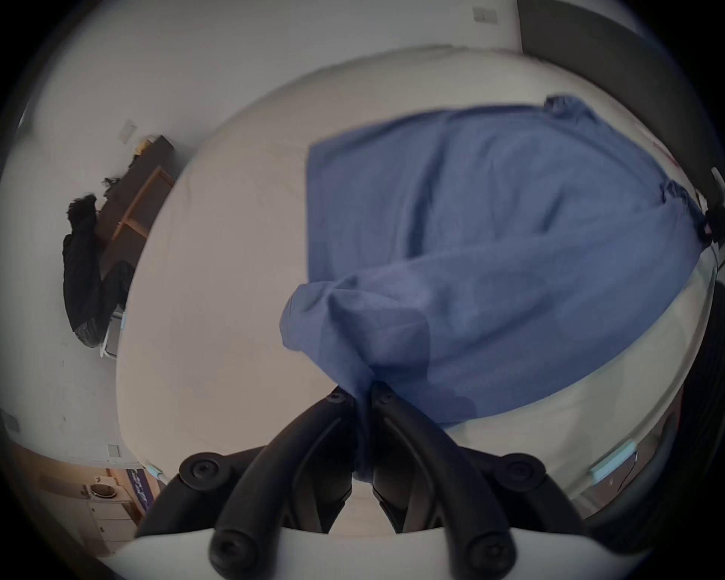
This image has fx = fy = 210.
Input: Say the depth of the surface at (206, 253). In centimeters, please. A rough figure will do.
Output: 27 centimeters.
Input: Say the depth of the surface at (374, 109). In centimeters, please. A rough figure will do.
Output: 30 centimeters.
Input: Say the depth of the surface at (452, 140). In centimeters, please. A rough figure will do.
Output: 21 centimeters.
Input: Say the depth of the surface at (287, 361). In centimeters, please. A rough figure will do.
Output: 17 centimeters.
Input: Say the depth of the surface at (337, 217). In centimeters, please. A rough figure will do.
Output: 21 centimeters.
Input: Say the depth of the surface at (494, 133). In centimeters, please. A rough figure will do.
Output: 20 centimeters.
